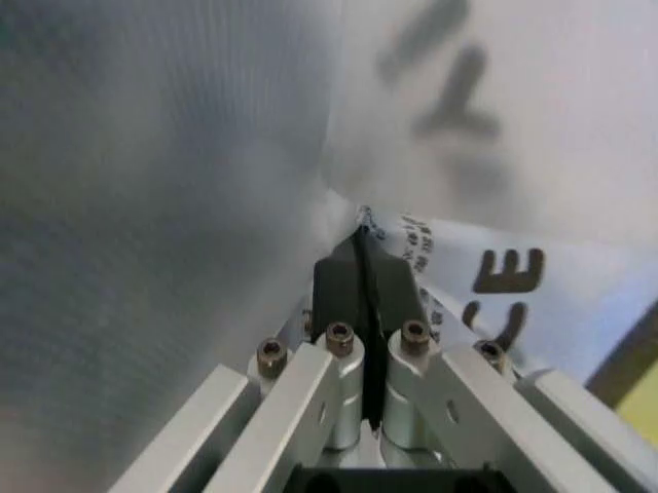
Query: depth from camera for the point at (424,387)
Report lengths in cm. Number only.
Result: 8.5
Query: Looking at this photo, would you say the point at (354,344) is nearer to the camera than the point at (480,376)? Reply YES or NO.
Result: NO.
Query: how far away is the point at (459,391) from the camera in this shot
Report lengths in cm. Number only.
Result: 7.3
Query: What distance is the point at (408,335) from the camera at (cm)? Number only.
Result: 9.1
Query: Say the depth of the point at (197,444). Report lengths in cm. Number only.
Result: 6.4
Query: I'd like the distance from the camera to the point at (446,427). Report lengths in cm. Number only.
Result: 7.8
